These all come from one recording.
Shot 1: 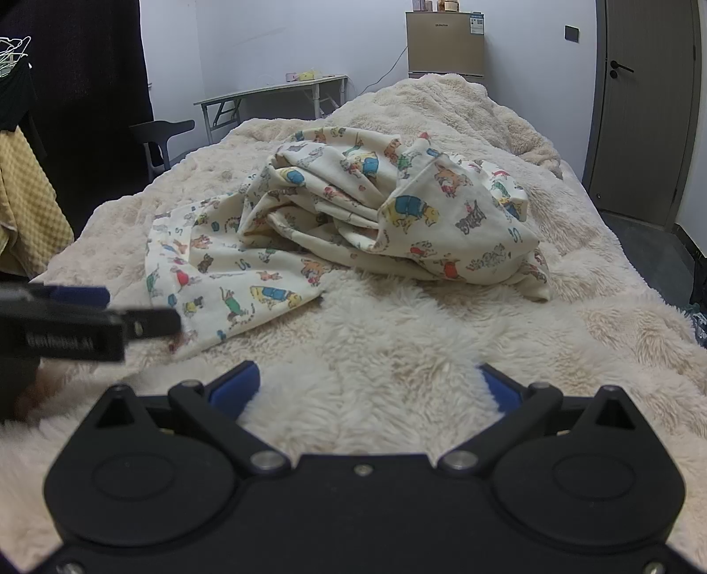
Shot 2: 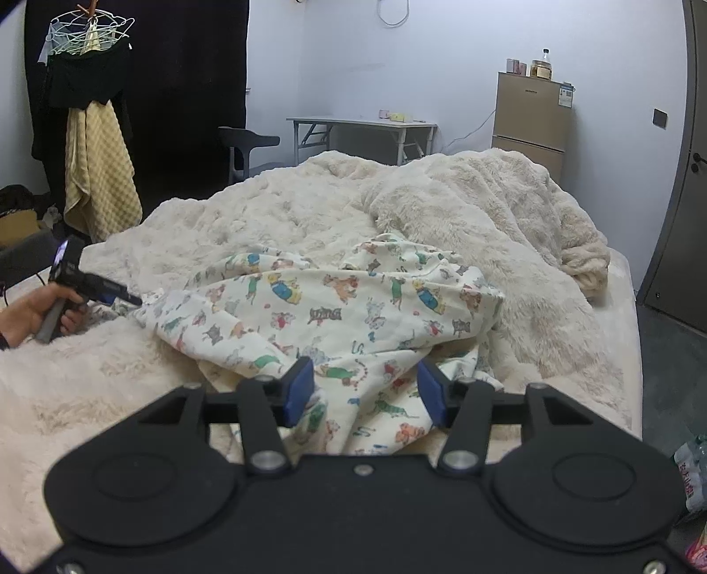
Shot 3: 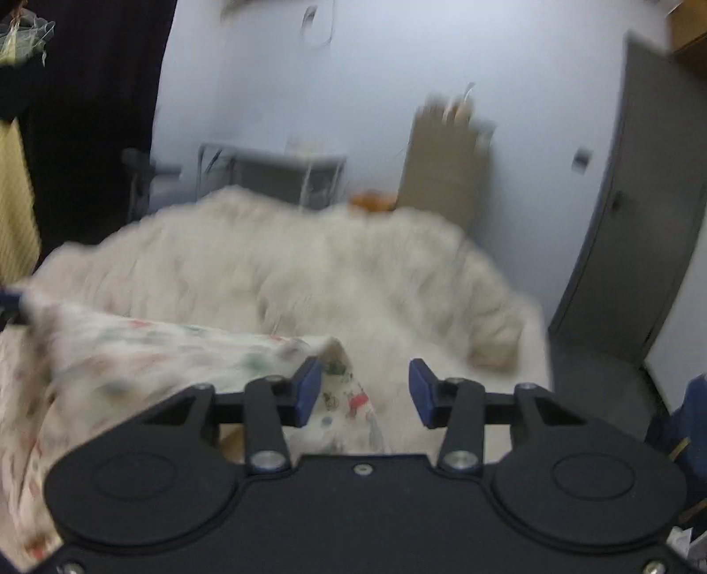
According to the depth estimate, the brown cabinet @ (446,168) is 142.6 centimetres from the camera.
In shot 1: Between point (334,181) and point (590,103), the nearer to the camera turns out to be point (334,181).
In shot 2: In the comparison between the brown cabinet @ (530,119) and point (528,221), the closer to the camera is point (528,221).
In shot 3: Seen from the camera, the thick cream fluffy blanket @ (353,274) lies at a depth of 54.3 centimetres.
